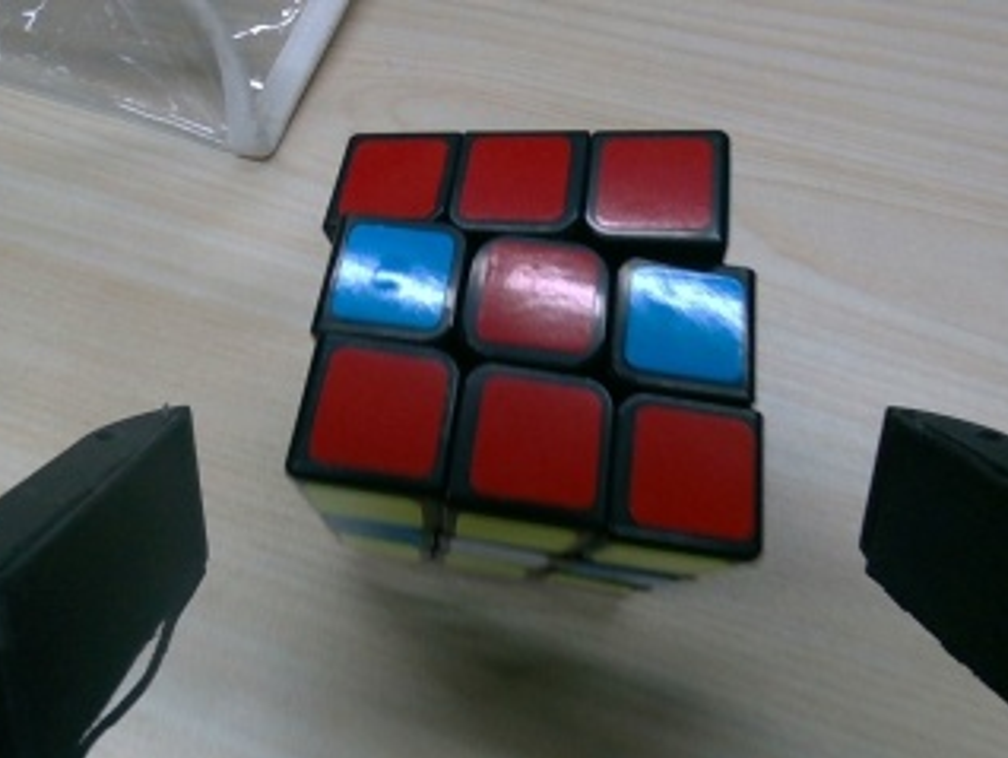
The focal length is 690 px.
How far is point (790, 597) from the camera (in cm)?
13.1
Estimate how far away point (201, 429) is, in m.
0.148
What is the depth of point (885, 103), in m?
0.178
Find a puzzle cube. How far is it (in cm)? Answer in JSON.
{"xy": [530, 340], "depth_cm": 8.7}
